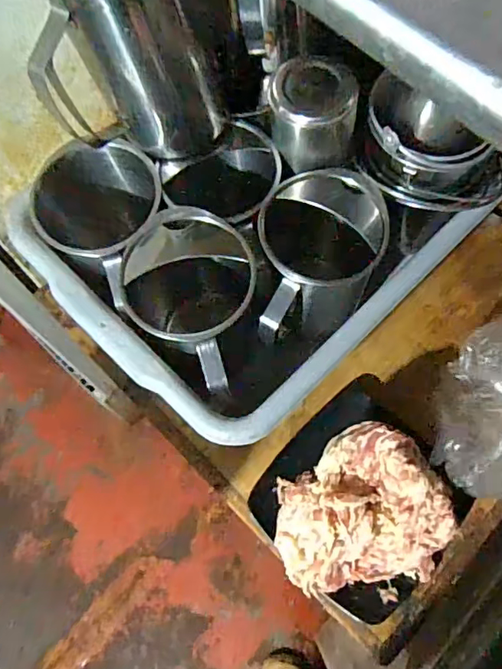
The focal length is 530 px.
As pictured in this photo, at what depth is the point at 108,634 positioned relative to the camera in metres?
1.256

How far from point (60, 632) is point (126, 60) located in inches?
49.55

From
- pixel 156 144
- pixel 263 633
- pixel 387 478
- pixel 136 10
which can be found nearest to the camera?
pixel 136 10

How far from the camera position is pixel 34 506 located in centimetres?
135.5

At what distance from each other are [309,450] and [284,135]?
0.352 meters

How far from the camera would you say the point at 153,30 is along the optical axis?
45.6cm

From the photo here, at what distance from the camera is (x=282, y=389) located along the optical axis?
20.17 inches

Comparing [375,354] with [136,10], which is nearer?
[136,10]

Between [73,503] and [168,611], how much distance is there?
35.9 centimetres

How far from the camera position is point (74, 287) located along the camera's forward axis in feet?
1.809

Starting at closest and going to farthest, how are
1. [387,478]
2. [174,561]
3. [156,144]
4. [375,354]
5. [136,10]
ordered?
[136,10] → [387,478] → [156,144] → [375,354] → [174,561]

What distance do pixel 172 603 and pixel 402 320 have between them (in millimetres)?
991

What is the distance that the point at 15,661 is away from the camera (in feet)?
3.997

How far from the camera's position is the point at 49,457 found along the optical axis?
140.6cm

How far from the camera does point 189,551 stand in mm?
1338

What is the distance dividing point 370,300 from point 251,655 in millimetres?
1021

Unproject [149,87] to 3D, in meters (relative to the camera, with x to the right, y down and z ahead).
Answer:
(-0.091, -0.225, 0.500)

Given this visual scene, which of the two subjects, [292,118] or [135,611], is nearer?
[292,118]

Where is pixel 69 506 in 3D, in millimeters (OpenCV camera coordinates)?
(-454, 437, 1375)

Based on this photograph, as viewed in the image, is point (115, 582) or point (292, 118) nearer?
point (292, 118)

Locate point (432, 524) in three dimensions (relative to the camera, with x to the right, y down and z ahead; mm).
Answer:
(182, 191, 509)

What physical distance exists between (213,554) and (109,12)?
120.4 cm

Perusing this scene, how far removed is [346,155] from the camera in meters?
0.531
